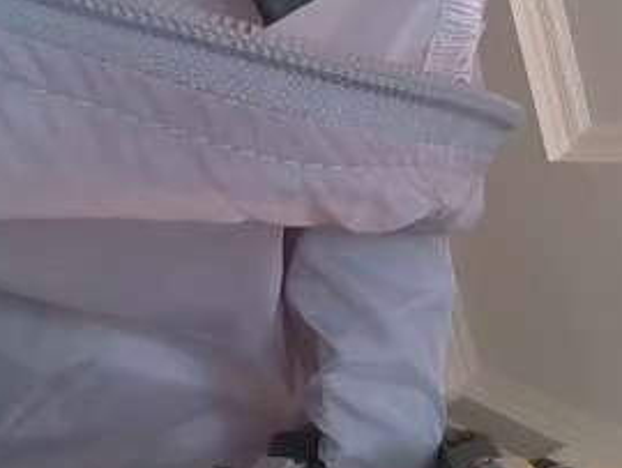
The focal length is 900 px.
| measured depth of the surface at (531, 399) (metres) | 3.53 |
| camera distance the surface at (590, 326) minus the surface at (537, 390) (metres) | -0.49 |
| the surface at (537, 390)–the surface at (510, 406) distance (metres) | 0.13 |
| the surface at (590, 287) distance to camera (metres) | 2.95 |
